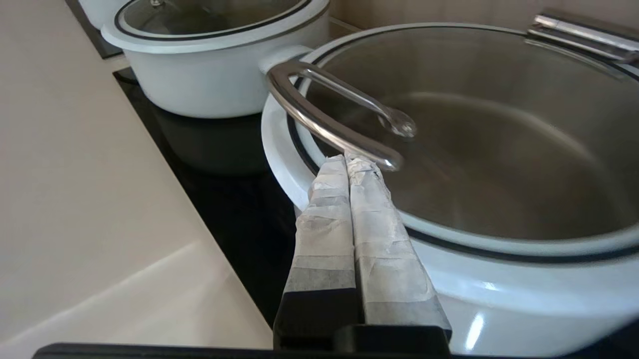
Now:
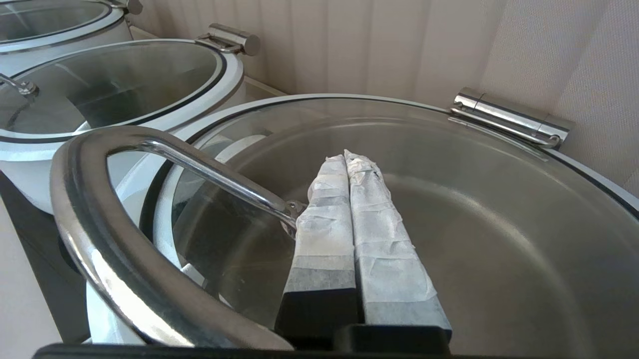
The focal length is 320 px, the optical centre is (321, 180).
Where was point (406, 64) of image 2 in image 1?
out of view
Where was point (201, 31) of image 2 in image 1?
out of view
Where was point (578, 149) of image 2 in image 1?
out of view
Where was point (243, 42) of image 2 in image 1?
out of view
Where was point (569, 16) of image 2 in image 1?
out of view
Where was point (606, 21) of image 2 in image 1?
out of view
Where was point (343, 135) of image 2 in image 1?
[422, 48]
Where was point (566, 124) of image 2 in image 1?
out of view
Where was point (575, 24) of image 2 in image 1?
out of view
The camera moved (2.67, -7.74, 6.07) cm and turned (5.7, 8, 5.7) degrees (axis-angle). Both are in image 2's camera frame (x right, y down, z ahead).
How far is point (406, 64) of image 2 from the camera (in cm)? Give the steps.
Same point in image 1: out of view, so can't triangulate
Depth ≈ 39.8 cm
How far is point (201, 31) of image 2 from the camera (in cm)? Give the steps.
Same point in image 1: out of view, so can't triangulate
Depth ≈ 70.3 cm
